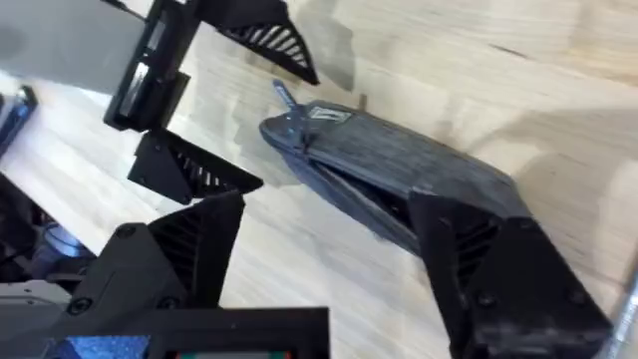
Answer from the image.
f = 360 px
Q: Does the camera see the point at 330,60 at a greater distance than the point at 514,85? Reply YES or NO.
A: YES
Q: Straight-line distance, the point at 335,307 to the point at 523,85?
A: I'd say 27 centimetres.
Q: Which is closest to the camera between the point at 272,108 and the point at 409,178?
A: Looks like the point at 409,178.
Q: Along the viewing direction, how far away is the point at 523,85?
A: 29 centimetres.
